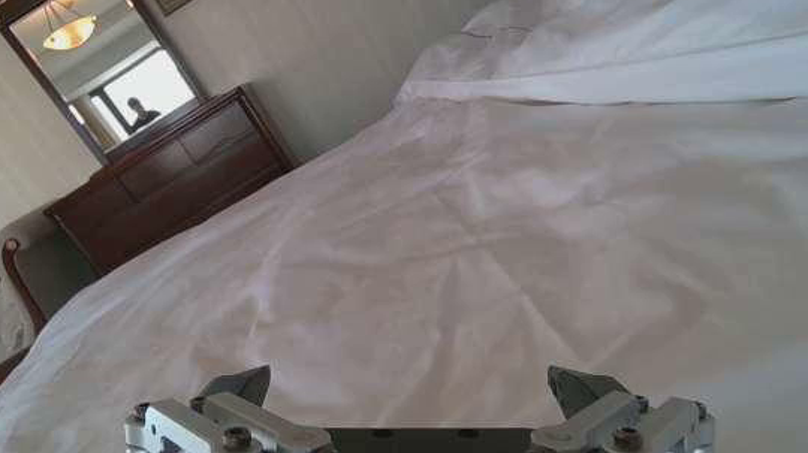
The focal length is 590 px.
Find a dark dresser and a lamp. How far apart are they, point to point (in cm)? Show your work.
Dark dresser: pixel (214, 156), depth ≈ 292.1 cm
Lamp: pixel (75, 30), depth ≈ 305.4 cm
Gap in the image plane ≈ 103.5 cm
Depth gap = 305.4 - 292.1 = 13.3 cm
Total distance = √(gap in the image plane² + depth gap²) = √(103.5² + 13.3²) = 104.4 cm
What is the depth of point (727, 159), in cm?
42.7
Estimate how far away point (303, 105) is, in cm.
336.0
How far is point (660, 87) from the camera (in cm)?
57.8
